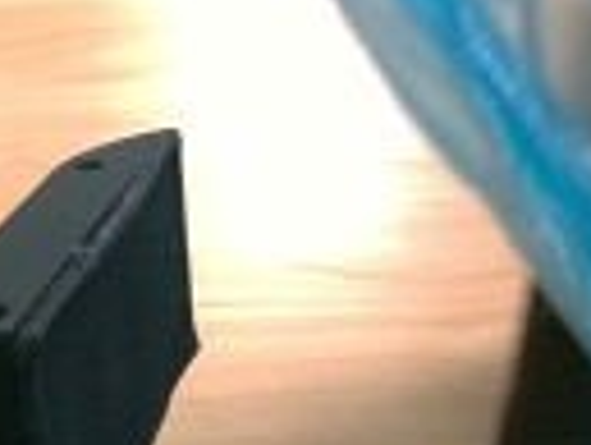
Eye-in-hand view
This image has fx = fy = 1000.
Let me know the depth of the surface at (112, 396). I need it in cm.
Depth: 8.5 centimeters.
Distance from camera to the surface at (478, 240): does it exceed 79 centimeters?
No.
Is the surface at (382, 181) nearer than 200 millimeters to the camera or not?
No.
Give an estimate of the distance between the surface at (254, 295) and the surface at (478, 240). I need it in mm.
Estimated: 76 millimeters.
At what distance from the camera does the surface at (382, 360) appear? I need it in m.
About 0.284 meters from the camera.
